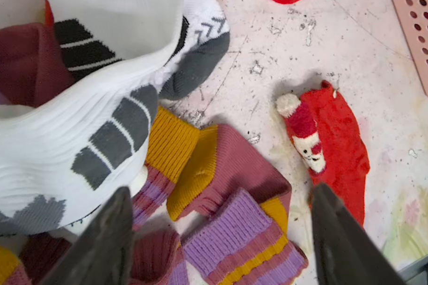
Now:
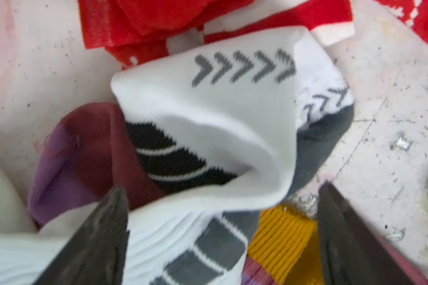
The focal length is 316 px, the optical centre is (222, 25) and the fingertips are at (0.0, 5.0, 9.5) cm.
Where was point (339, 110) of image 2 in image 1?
[219, 36]
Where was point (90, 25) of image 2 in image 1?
out of view
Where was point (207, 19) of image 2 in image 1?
out of view
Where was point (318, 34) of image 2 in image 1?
out of view
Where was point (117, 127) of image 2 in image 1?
[45, 33]
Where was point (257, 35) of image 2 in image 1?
out of view
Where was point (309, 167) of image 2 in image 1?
[198, 73]
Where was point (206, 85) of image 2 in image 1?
out of view
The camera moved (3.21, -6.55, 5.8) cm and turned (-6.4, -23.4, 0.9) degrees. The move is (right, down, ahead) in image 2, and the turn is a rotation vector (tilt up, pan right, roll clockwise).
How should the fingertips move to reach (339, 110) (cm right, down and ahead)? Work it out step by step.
Same point in image 1: (219, 36)
Lens distortion: small
Corrected for the turn = (219, 36) rotated by (6.4, 23.4, -0.9) degrees = (355, -1)
Shift in y = -1 - 110 = -111 px
Pixels from centre = -1 - 25 = -26 px
Depth = (focal length * move down - pixels from centre * move ahead) / shift = (316 * (-6.55) - (-26) * 5.8) / (-111) = (-2069.8 - (-150.8)) / (-111) = -1919 / (-111) = 17.3 cm
Right of the camera ≈ 6.4 cm
Down from the camera ≈ 4.4 cm
Offset = (right, down, depth) - fingertips = (6.4, 4.4, 17.3) - (0.0, 5.0, 9.5) = (6.4, -0.6, 7.8) cm
Is that point where the fingertips would close? no
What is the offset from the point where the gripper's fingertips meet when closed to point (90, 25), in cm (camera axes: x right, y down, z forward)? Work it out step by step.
Same point in image 1: out of view, so can't triangulate
Depth ≈ 15.9 cm
Right of the camera = (x - centre x) * depth / focal length = (90 - 222) * 15.9 / 316 = -6.6 cm
Down from the camera = (y - centre y) * depth / focal length = (25 - 25) * 15.9 / 316 = 0.0 cm
Offset = (right, down, depth) - fingertips = (-6.6, 0.0, 15.9) - (0.0, 5.0, 9.5) = (-6.6, -5.0, 6.4) cm
Is that point where the fingertips would close? no
